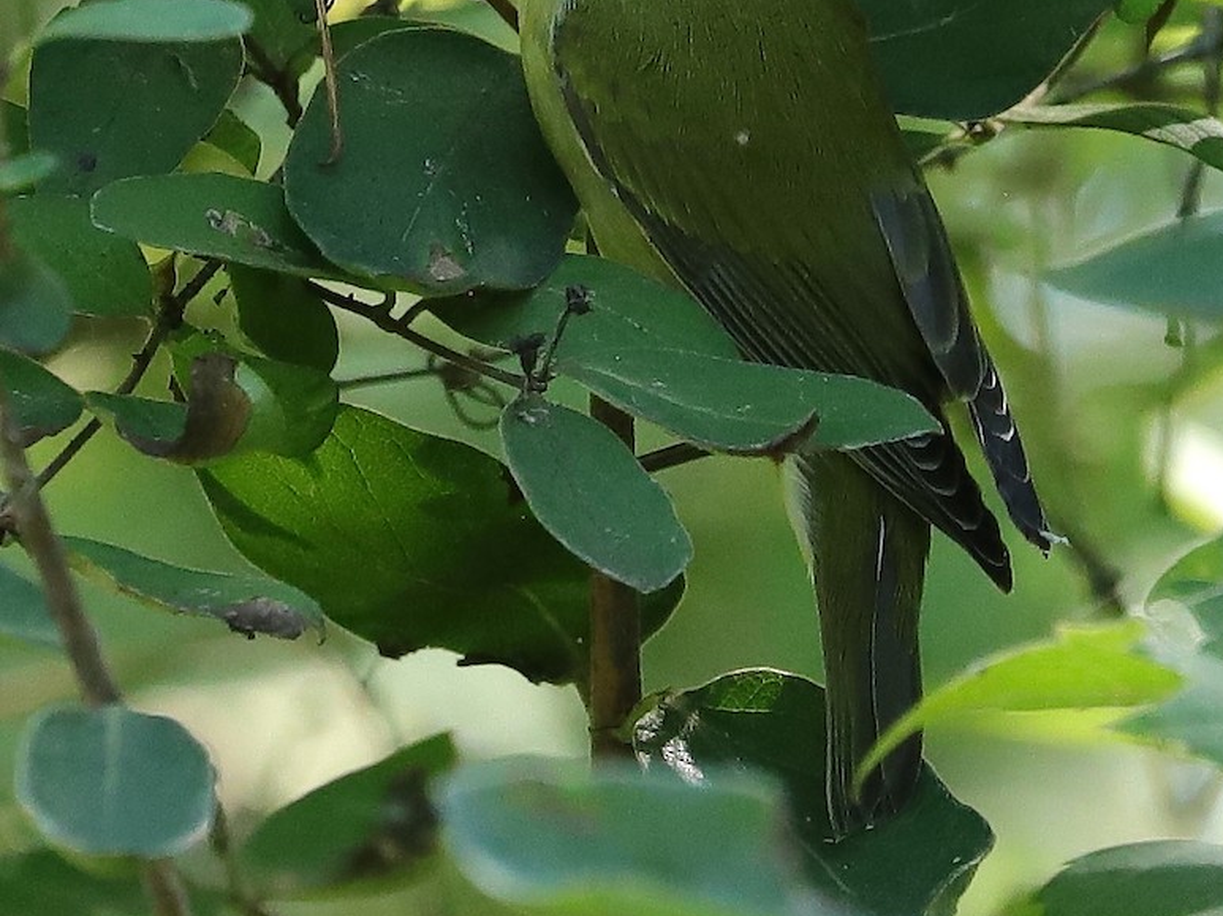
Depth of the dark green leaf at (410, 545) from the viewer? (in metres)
0.36 m
